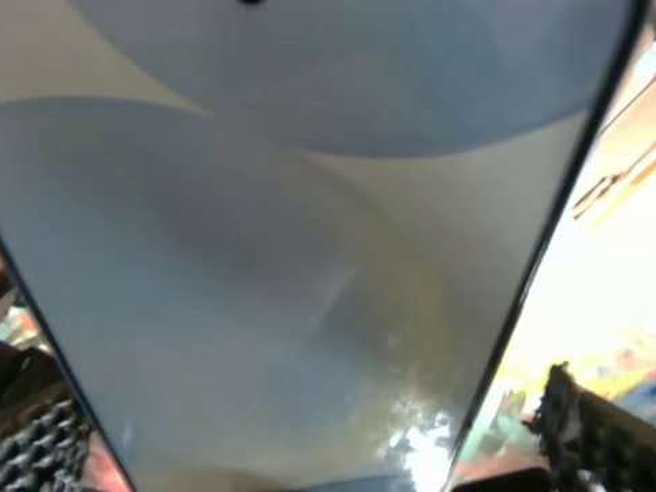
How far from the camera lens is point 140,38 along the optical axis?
53 millimetres

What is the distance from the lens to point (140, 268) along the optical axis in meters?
0.071

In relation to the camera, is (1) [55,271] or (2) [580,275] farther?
(2) [580,275]

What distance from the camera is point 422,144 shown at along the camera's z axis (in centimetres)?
6.2

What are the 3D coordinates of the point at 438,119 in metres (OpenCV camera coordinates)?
(0.015, -0.017, 0.060)

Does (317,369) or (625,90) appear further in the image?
(625,90)

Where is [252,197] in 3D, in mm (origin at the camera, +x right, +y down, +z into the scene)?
(-11, -7, 65)

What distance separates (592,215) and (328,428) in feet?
3.521

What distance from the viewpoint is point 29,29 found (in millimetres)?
51

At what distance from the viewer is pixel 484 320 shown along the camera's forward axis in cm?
8.1

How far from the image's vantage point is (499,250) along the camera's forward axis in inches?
2.86

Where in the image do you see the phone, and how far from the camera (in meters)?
[275,246], 0.071 meters

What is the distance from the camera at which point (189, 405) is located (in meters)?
0.091

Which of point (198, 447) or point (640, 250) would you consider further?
point (640, 250)

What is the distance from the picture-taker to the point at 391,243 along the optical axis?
0.071 metres

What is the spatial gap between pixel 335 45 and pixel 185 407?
7.6cm

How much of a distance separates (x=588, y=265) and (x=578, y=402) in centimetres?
113.0
